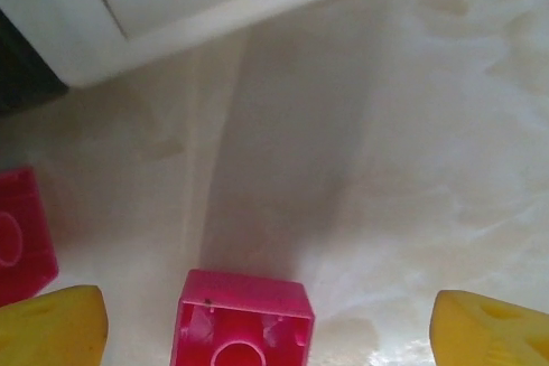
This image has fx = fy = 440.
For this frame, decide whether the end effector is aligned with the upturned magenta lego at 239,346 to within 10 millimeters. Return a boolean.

false

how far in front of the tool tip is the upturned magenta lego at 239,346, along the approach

The approach depth from the fingertips to the upturned magenta lego at 239,346 is about 0.8 centimeters.

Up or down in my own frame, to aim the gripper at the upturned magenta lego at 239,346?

To aim directly at the upturned magenta lego at 239,346, the end effector must shift, in its own frame, down.

